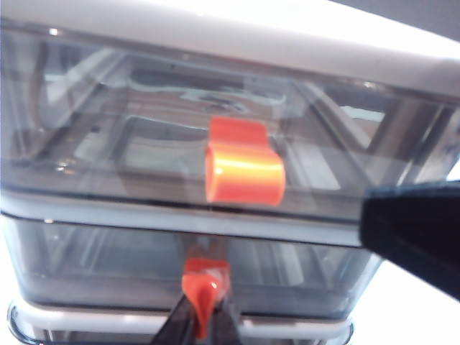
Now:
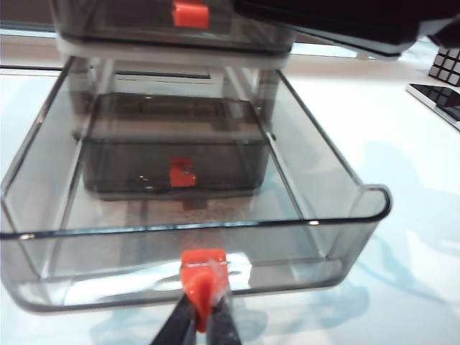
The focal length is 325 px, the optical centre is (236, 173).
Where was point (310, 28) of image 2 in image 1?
moved
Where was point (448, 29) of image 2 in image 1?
moved
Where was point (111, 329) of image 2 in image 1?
out of view
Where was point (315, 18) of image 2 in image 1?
moved
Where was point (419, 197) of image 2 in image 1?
out of view
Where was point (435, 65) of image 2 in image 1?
out of view
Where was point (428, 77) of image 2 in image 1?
out of view
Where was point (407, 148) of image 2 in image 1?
out of view
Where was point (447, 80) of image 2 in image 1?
out of view
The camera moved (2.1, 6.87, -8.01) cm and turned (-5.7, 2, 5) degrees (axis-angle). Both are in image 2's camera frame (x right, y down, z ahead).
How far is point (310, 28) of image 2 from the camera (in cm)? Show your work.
Same point in image 1: it moved, so can't triangulate
Depth ≈ 14.3 cm
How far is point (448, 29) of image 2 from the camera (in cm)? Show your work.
Same point in image 1: it moved, so can't triangulate
Depth ≈ 12.5 cm
